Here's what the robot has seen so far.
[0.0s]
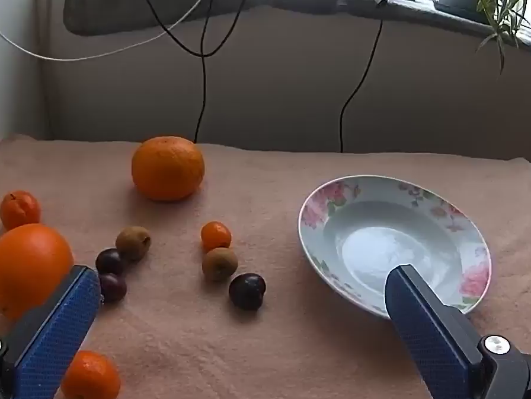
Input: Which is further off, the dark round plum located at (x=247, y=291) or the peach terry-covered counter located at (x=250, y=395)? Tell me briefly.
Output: The dark round plum, it's more distant.
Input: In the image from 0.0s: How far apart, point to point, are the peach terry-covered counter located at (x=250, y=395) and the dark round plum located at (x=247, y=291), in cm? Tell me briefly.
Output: Straight line: 7.6 cm.
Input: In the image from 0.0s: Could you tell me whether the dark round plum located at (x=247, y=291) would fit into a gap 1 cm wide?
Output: No.
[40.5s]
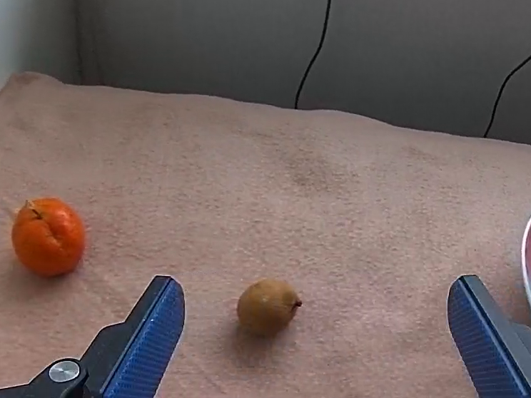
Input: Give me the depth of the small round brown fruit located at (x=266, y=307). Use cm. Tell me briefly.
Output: Looks like 19.0 cm.
